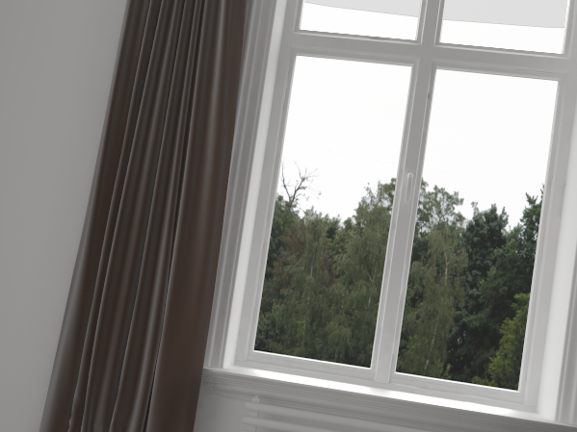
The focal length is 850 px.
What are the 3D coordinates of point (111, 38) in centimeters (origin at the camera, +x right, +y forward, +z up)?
(-64, 309, 64)

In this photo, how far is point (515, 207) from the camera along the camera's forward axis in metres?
3.26

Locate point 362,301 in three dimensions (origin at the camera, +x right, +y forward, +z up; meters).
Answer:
(0.28, 3.26, -0.33)

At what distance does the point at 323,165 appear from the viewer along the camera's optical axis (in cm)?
334

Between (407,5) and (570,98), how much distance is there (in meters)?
0.70

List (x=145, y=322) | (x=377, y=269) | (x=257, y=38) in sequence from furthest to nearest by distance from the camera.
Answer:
(x=377, y=269) > (x=257, y=38) > (x=145, y=322)

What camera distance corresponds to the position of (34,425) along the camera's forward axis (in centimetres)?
293

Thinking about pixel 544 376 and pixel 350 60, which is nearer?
pixel 544 376

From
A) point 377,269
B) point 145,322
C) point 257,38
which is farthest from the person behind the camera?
point 377,269

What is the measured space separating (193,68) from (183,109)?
0.16 meters

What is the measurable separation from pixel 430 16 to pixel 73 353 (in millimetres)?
1828

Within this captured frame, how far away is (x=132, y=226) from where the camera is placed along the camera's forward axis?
2.87m

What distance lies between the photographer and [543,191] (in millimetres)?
3260

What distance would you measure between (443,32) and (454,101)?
27 cm

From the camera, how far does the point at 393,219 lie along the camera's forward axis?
129 inches

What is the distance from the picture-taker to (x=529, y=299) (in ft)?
10.5

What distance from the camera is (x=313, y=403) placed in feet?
9.31

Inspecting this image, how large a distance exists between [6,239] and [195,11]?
1.05 metres

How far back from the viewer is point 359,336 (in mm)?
3240

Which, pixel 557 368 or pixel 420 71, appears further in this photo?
pixel 420 71

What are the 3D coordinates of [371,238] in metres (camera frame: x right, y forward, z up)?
(0.31, 3.28, -0.09)

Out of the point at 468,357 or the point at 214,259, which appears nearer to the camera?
the point at 214,259

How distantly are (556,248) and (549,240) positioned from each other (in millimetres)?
39
